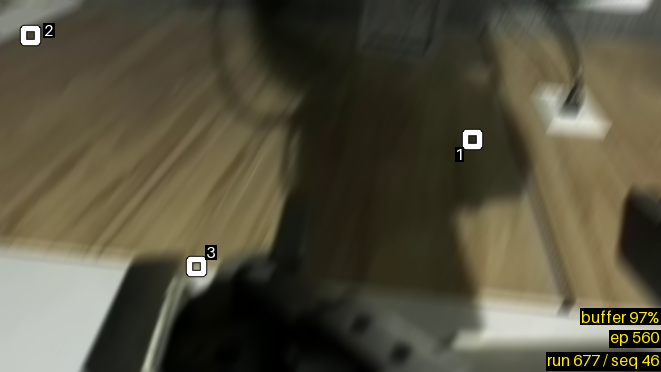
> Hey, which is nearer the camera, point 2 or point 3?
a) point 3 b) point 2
a
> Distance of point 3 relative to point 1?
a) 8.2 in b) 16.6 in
b
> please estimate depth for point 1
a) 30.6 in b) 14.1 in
a
